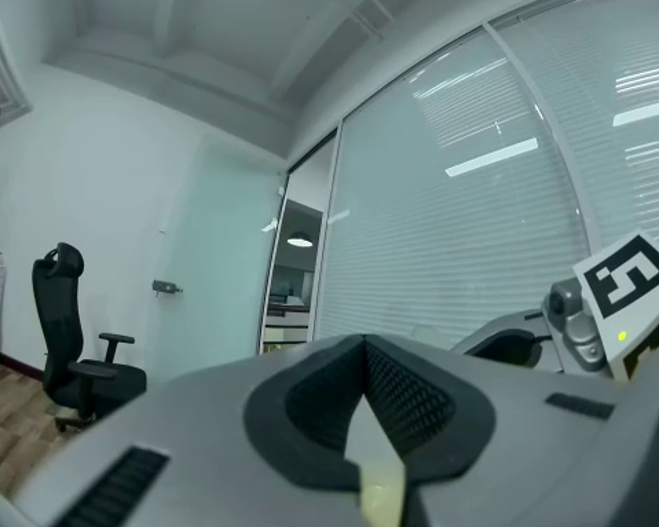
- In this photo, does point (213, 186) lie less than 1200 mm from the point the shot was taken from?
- no
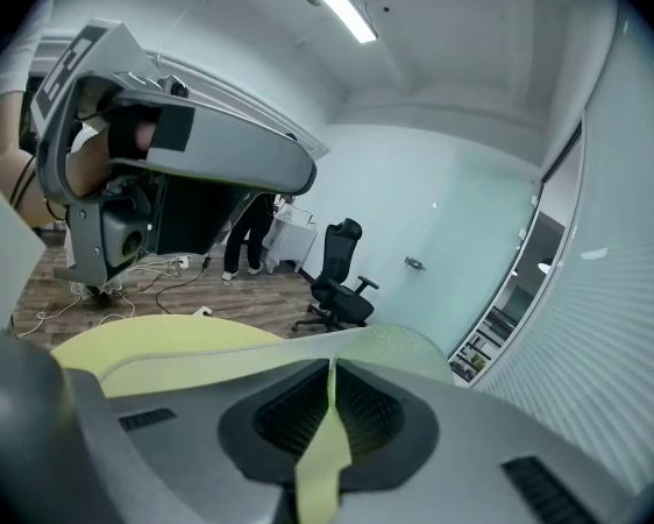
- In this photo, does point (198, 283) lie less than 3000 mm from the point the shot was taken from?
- yes
